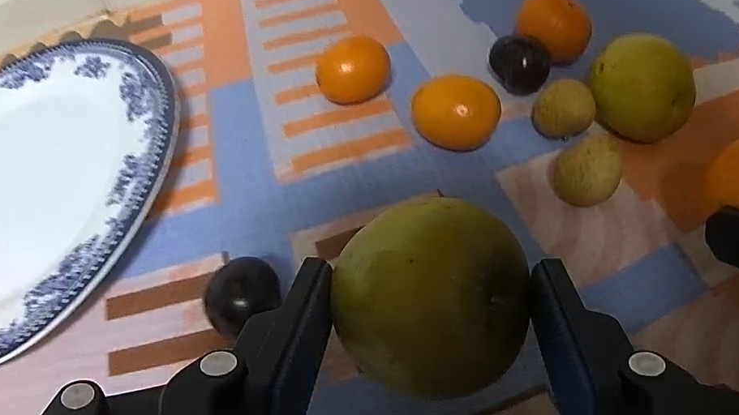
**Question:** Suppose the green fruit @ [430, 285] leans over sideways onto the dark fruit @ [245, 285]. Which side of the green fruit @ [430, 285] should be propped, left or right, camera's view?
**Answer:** left

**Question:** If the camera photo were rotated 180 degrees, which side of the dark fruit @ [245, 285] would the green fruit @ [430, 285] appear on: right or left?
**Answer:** left

